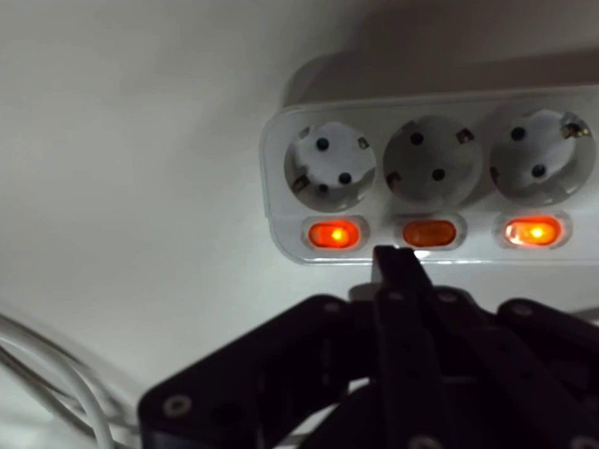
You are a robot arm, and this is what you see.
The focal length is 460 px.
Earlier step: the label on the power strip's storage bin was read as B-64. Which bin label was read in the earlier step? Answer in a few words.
Bin label B-64

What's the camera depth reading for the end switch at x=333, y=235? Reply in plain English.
Roughly 204 mm.

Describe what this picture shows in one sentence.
A black gripper reaches towards a white power strip with round sockets and a row of orange switches, some of them lit, with pale cables off to the left.

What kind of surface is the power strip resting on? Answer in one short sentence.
It is resting on a plain, pale surface.

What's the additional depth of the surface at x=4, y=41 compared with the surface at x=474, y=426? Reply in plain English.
152 mm farther.

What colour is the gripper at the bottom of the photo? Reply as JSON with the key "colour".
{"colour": "black"}

